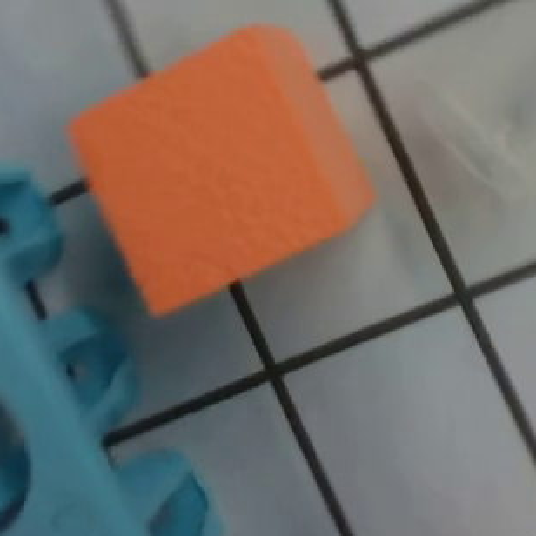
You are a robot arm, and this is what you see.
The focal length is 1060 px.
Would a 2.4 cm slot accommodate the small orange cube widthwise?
nope
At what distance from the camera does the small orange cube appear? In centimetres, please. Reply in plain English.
The distance from the camera to the small orange cube is 16.2 cm.
